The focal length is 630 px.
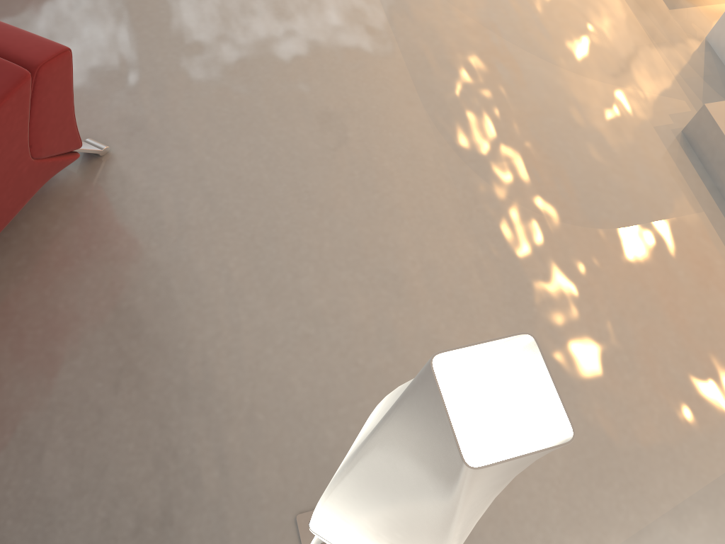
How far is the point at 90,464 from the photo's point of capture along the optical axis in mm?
2180

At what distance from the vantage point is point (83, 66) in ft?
9.83

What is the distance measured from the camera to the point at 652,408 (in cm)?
250

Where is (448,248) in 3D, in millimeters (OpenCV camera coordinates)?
(376, -104, 2743)

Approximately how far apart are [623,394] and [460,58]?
1866mm

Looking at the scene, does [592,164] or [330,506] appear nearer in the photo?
[330,506]

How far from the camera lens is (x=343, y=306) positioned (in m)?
2.56

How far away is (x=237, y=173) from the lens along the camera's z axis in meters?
2.81

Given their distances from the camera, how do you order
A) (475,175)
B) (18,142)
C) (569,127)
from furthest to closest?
(569,127) > (475,175) > (18,142)

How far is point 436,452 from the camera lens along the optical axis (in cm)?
61

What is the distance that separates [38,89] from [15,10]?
4.55ft

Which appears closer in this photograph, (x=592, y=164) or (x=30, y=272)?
(x=30, y=272)

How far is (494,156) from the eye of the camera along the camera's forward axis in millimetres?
3010

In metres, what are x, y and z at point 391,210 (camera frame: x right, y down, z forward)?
(0.13, -0.27, 2.80)

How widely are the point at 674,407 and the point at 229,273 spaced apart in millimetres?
1870

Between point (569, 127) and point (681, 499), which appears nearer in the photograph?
point (681, 499)

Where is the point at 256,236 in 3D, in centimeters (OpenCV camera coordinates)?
(-45, -15, 267)

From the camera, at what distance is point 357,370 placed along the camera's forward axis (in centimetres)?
244

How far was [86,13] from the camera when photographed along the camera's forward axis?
316 centimetres

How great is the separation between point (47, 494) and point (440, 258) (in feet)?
5.65

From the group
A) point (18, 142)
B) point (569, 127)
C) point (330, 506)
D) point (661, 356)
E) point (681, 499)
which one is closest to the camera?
point (330, 506)

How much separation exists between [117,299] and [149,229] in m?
0.33

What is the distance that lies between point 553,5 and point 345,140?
159 centimetres
